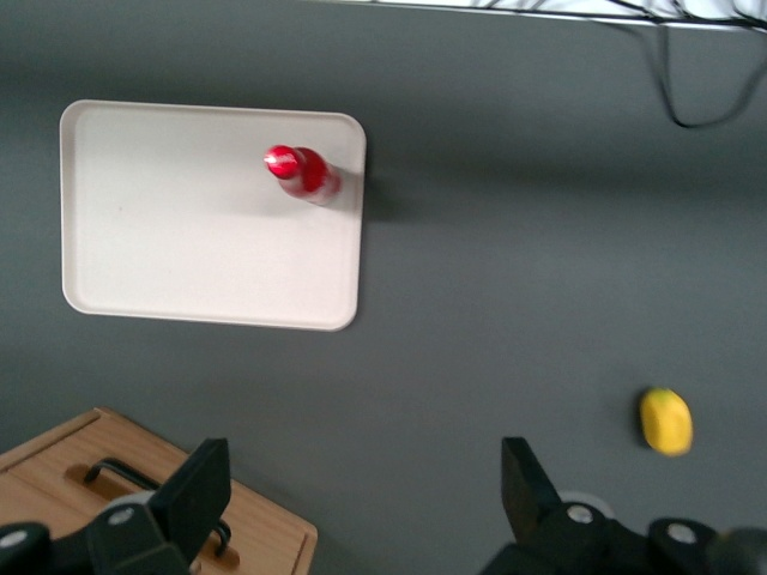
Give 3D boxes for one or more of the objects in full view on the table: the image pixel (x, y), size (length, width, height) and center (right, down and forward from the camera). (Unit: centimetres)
- yellow lemon: [666, 423]; [7.6, 4.8, 4.4]; [34.6, 16.4, 56.7] cm

